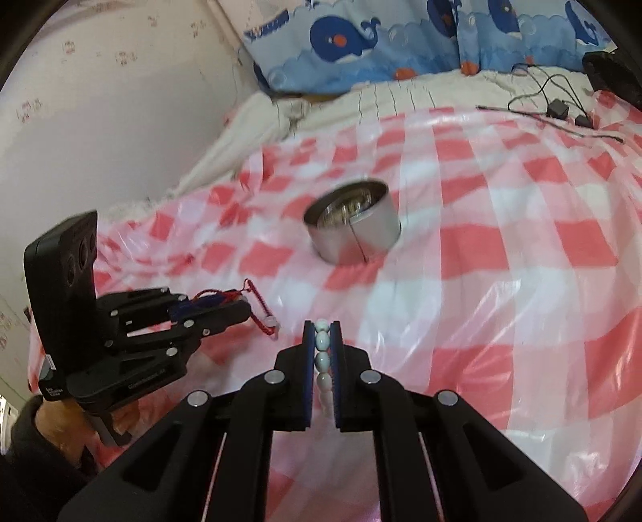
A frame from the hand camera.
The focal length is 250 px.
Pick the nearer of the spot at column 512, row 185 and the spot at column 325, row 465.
the spot at column 325, row 465
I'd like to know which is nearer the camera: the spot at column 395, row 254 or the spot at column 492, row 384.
the spot at column 492, row 384
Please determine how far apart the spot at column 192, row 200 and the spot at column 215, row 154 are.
23.7 cm
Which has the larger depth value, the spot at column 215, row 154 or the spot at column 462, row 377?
the spot at column 215, row 154
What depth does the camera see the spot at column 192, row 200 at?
48.7 cm
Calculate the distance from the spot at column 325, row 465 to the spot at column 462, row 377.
9.8 cm
